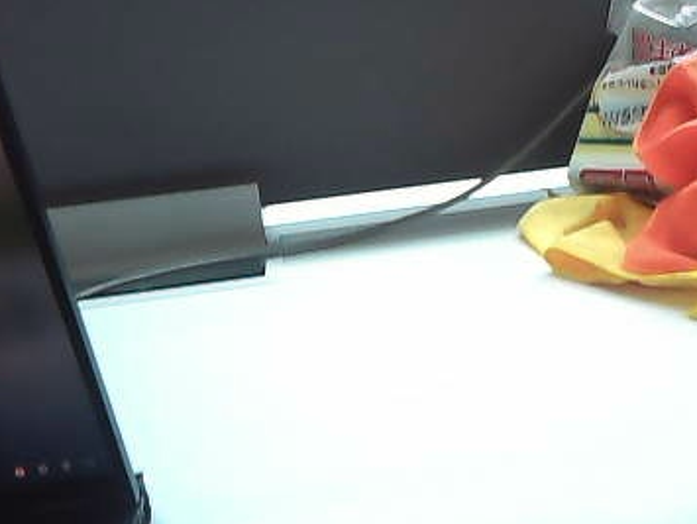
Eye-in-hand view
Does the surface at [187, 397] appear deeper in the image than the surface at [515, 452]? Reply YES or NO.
YES
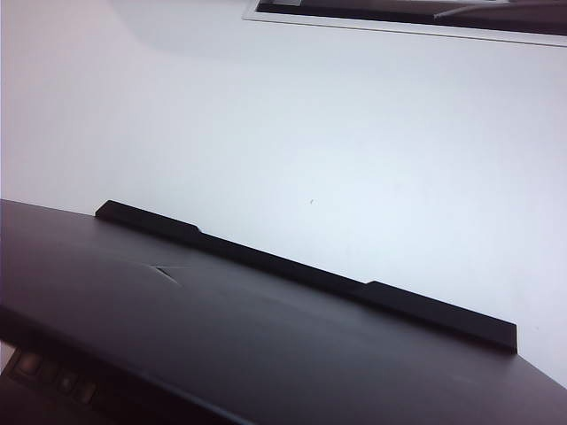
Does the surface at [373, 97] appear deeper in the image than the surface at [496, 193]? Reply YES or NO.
YES
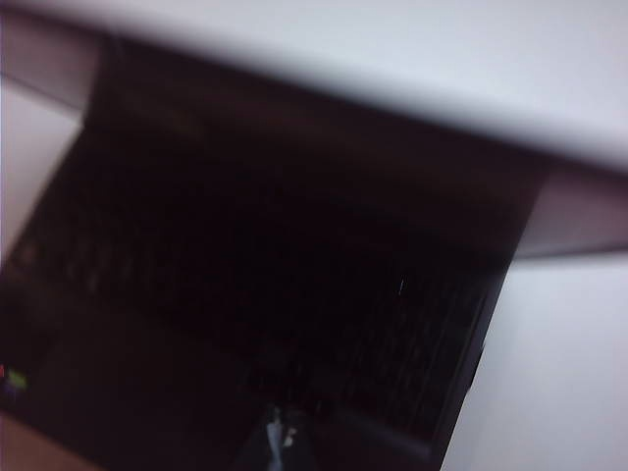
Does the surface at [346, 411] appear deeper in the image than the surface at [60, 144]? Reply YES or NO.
NO
